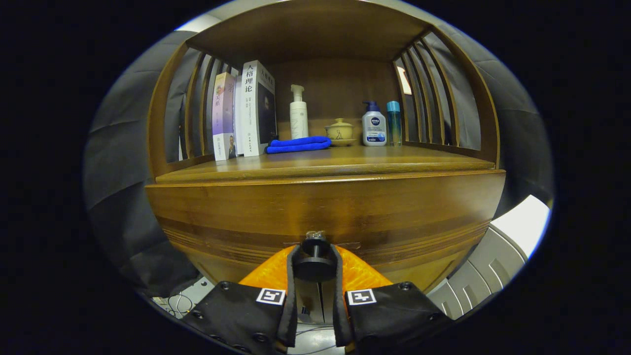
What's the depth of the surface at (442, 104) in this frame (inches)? 9 inches from the camera.
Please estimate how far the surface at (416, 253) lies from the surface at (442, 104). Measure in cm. I'd say 33 centimetres.
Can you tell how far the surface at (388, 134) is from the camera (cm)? I'd say 39 centimetres.
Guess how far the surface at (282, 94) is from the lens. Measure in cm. Maybe 42 centimetres.
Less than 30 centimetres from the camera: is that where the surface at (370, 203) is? yes
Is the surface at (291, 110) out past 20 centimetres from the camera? yes
